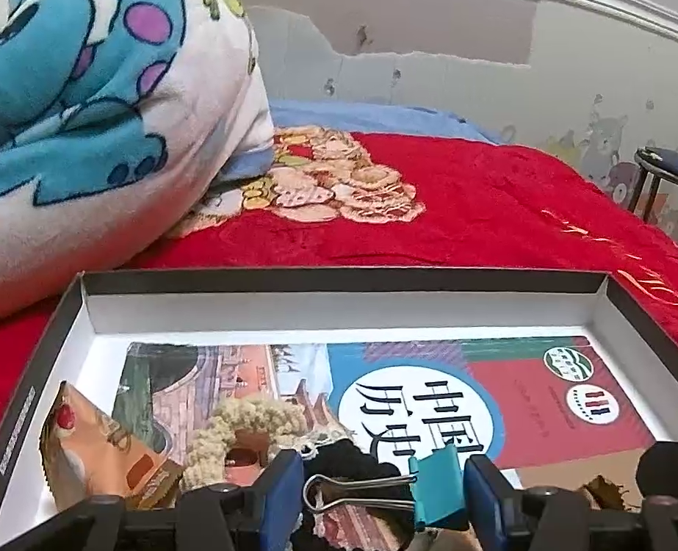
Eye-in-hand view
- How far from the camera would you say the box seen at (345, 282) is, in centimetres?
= 30.1
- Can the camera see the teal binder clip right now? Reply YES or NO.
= YES
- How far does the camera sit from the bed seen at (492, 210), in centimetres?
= 49.2
